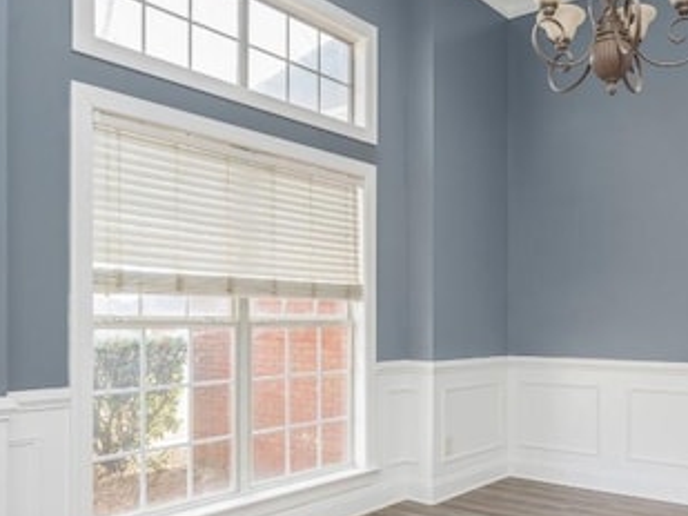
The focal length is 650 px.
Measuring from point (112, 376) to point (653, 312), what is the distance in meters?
3.20

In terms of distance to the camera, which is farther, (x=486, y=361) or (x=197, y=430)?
(x=486, y=361)

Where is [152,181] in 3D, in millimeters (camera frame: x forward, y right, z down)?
(3248, -808, -318)

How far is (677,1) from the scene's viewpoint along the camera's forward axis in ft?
7.73

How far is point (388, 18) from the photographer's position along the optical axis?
4465 millimetres

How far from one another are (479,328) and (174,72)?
8.30 ft

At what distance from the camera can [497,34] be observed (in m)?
5.02

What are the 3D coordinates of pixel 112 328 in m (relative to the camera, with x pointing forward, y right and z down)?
(3.11, -0.96, 0.33)

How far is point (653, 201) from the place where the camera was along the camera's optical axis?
13.6ft

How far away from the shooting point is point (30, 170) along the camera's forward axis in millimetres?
2895

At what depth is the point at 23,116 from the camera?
2.90 meters

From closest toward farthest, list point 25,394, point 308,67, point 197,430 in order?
point 25,394 < point 197,430 < point 308,67

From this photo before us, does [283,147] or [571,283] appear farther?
[571,283]

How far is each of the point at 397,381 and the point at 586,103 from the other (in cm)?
238

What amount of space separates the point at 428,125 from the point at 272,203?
1.29m

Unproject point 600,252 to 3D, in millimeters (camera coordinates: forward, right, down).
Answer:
(4407, 1816, -48)

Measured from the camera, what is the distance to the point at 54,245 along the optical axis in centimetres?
293

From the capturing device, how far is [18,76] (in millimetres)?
2903

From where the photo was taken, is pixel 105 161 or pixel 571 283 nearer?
pixel 105 161

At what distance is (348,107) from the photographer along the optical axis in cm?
428

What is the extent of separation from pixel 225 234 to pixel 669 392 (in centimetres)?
288

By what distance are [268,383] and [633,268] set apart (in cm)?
252

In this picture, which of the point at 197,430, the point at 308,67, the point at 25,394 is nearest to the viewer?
the point at 25,394
